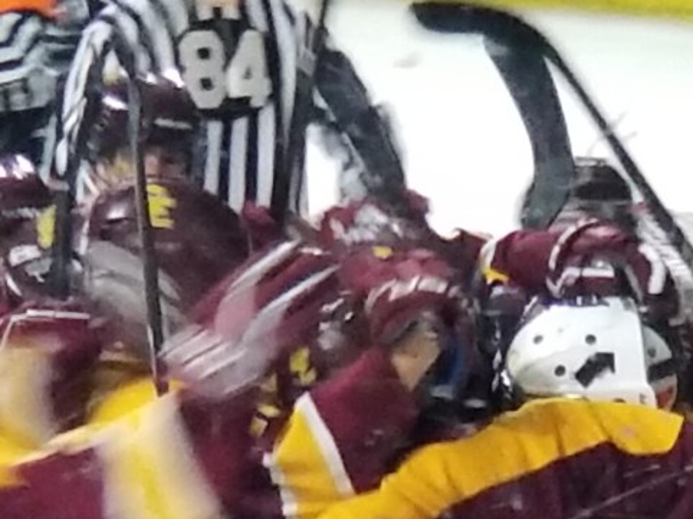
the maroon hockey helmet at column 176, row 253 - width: 0.22 meters
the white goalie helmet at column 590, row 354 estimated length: 0.26 meters
